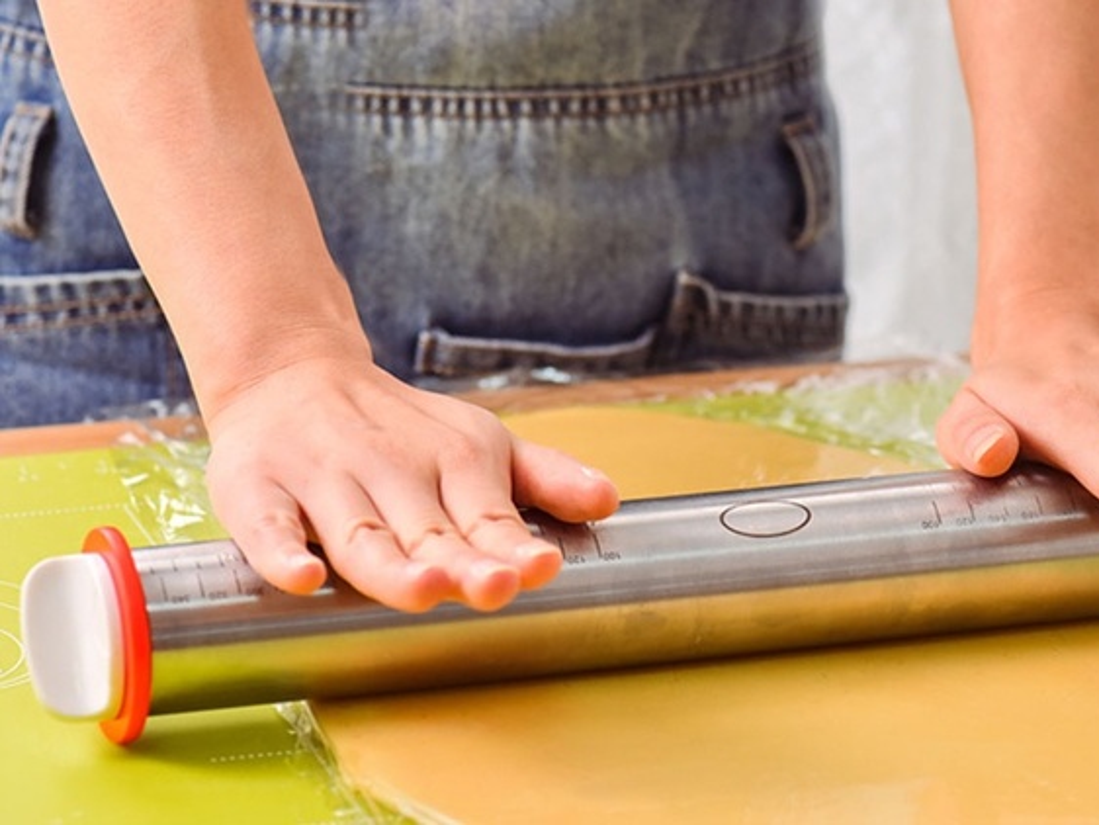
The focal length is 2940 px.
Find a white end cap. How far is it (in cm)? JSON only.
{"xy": [73, 636], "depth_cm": 84.9}
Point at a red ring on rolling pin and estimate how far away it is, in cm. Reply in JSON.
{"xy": [128, 636], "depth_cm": 83.9}
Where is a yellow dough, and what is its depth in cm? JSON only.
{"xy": [822, 704], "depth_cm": 87.8}
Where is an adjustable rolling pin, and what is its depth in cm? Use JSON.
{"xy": [687, 591], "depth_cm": 88.8}
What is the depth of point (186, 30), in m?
0.93
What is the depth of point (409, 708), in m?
0.88
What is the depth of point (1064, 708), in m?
0.88
